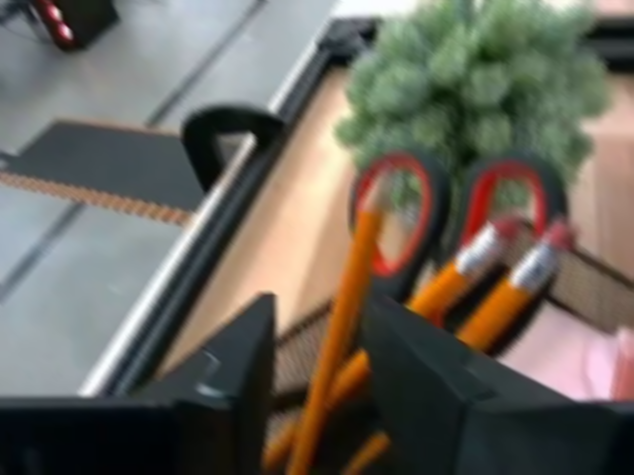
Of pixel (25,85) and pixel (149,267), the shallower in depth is pixel (149,267).
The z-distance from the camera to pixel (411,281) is 0.15 m.
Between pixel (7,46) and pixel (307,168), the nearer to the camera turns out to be pixel (307,168).
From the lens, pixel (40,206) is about 1.79 m away.
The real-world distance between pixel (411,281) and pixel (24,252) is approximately 1.89 m.
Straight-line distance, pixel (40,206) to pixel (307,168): 1.86 m.
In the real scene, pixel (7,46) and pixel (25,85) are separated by 0.80 m, point to point.
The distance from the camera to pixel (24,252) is 1.62 m.
